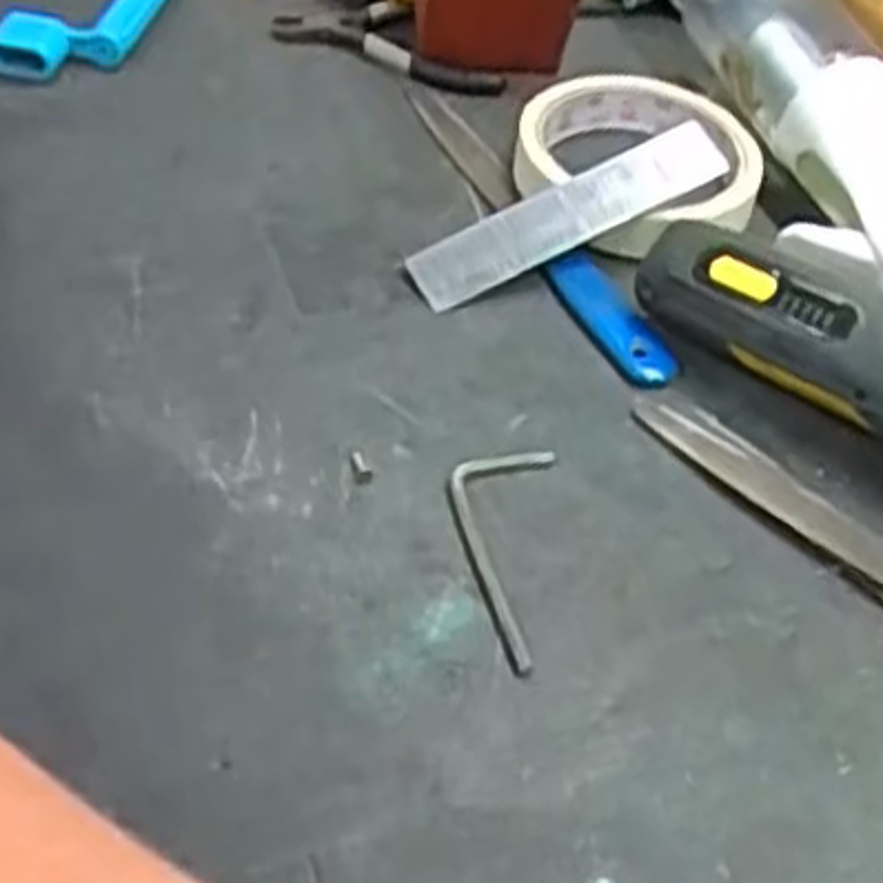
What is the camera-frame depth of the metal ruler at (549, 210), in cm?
48.7
